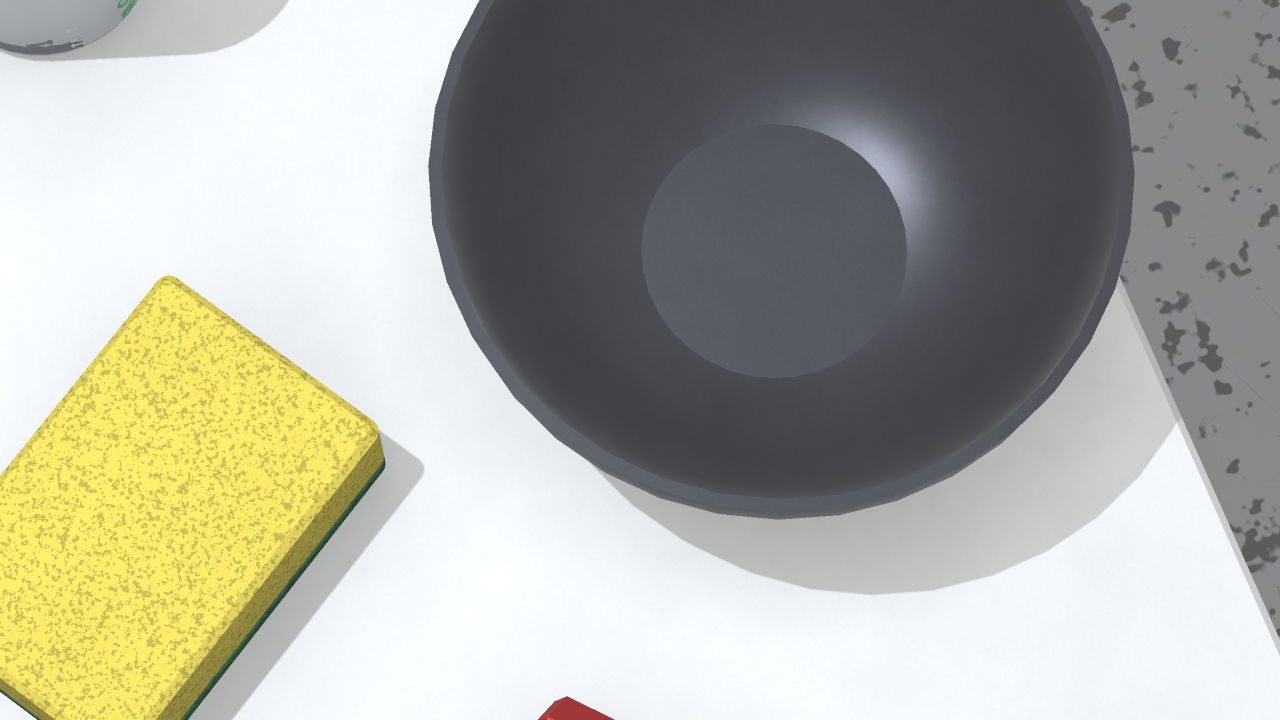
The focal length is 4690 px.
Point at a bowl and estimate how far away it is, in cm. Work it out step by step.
Pixel: (781, 232)
Edges: (441, 260), (1122, 260)
Size in the image = 1122 − 441 = 681 px
Actual size ≈ 15.3 cm
Depth = focal length × actual size ÷ size in the image = 4690 × 15.3 ÷ 681 = 105.4 cm
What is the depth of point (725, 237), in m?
1.122
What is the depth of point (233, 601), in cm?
106.9
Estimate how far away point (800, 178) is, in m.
1.126
